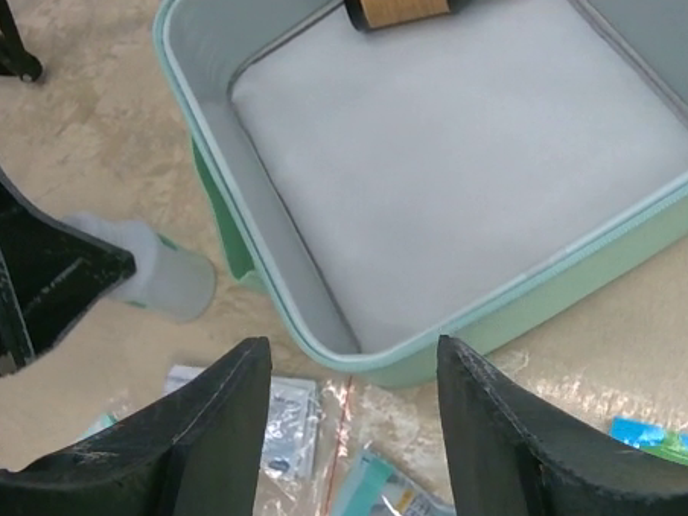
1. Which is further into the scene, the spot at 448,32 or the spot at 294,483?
the spot at 448,32
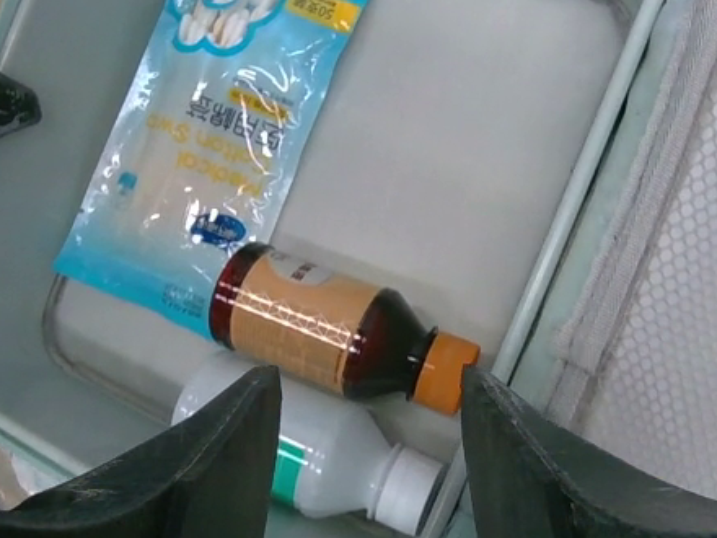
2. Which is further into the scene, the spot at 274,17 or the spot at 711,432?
the spot at 274,17
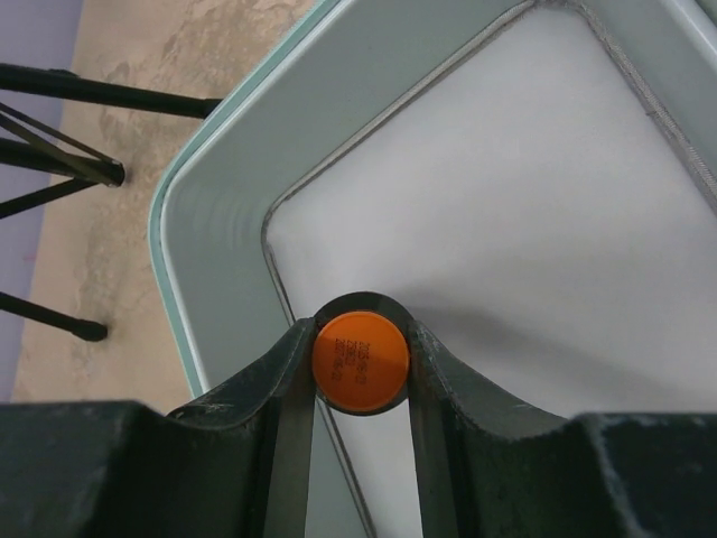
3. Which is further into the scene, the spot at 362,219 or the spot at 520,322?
the spot at 362,219
